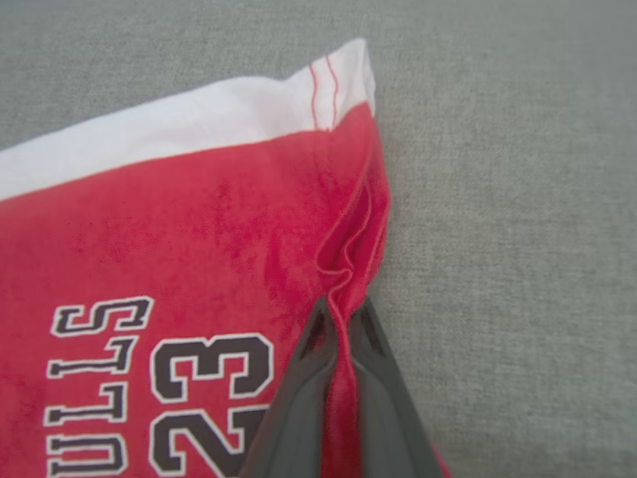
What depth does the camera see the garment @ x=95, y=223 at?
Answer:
That's 101 mm.
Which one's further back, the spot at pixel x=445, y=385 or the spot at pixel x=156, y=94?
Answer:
The spot at pixel x=156, y=94 is farther.
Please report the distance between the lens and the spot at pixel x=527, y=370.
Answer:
The depth is 82 mm.
